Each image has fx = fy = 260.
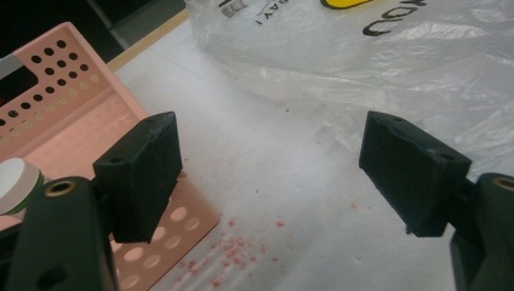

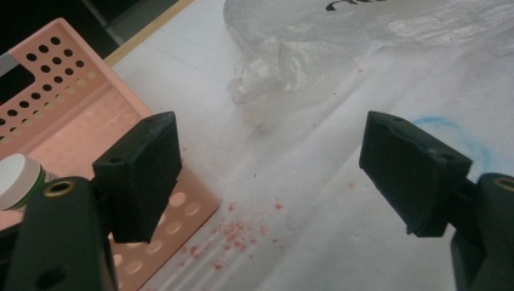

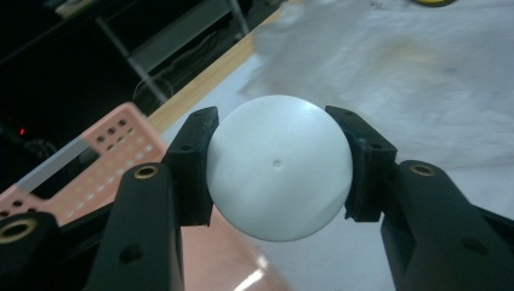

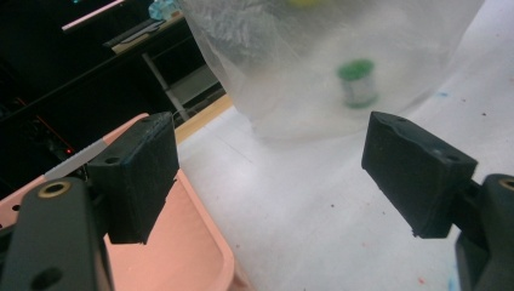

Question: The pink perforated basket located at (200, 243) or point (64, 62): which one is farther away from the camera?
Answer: Point (64, 62), by depth.

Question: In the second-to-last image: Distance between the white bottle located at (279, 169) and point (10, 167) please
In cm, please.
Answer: I'd say 148.5 cm.

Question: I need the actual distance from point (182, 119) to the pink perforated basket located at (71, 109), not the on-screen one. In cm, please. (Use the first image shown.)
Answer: They're about 16.3 cm apart.

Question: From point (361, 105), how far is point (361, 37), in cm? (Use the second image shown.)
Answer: They're about 7.8 cm apart.

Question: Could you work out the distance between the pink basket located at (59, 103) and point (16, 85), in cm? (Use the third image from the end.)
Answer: It's about 162.9 cm.

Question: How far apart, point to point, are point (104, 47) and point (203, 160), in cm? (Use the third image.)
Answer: Looks like 159.4 cm.

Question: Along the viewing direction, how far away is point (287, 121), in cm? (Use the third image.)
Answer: 8.5 cm from the camera.

